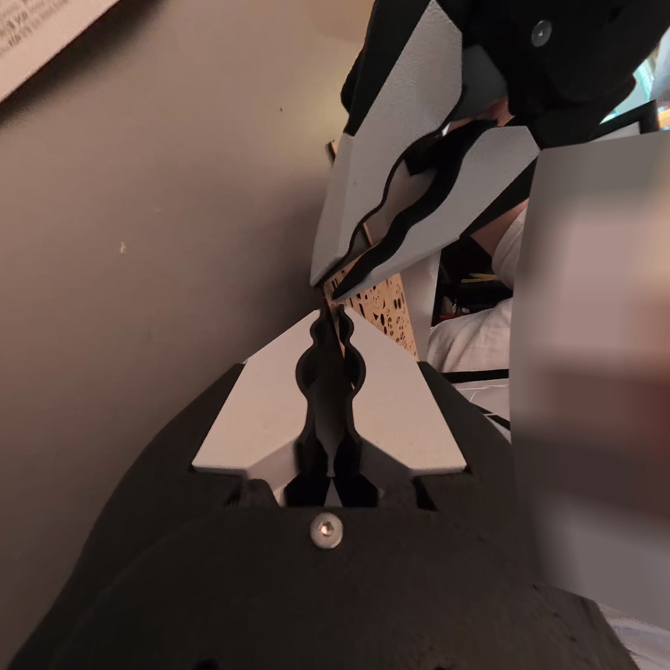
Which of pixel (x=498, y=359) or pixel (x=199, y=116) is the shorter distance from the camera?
Pixel (x=199, y=116)
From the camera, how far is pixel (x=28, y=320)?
Approx. 8.2 cm
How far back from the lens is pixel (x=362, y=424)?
Approx. 7.4 cm
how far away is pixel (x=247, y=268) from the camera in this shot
Approx. 14.4 cm
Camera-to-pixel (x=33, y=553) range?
Approx. 8.0 cm
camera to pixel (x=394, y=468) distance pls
Approx. 6.5 cm
